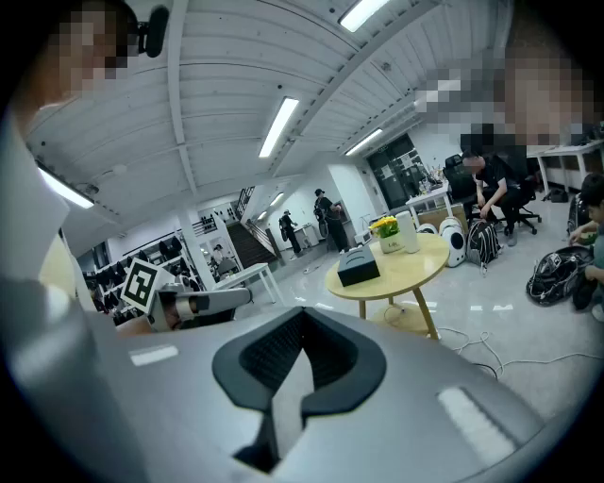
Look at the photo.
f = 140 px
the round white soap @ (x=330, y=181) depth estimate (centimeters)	not in view
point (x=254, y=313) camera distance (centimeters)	218
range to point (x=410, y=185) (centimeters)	194
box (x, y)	(x=358, y=269)
